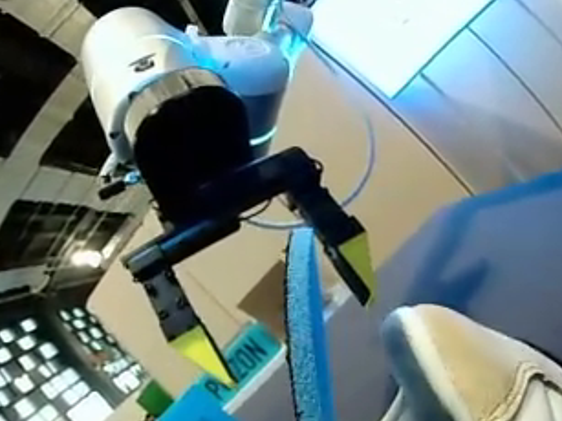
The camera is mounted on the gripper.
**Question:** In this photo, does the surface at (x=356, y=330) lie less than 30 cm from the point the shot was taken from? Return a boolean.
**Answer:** false

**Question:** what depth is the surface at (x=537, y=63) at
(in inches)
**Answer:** about 76.0 in

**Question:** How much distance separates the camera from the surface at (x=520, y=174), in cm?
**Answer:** about 197.4 cm

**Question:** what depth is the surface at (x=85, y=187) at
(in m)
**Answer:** about 7.470 m

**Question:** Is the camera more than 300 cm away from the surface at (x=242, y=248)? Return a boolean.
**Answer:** false

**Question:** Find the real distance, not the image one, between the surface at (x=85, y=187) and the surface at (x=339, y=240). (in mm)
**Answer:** about 8384 mm

